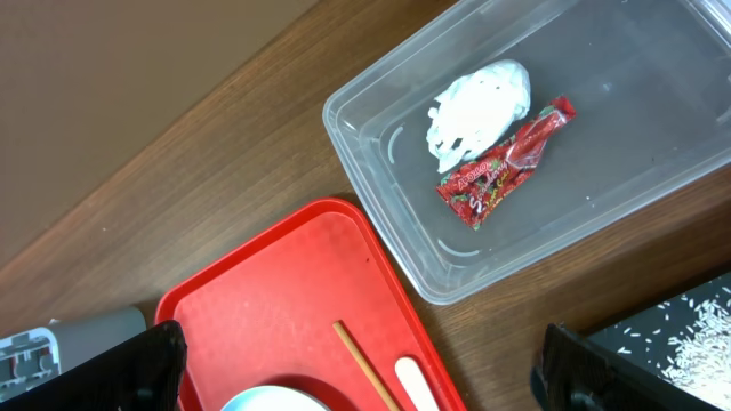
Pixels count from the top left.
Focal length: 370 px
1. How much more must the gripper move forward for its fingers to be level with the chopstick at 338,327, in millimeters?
222
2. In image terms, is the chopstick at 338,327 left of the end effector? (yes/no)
yes
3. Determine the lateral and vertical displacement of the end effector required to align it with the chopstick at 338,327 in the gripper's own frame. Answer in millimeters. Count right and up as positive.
(-25, -202)
